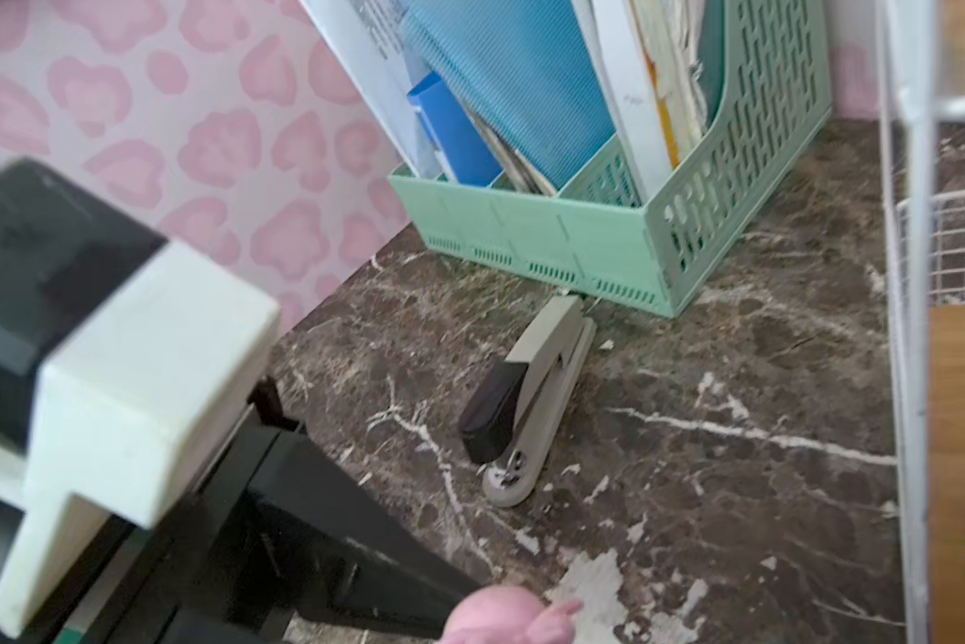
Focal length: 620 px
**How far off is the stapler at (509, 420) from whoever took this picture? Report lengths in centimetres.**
37.9 centimetres.

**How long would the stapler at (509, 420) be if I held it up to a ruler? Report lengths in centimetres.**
14.2 centimetres.

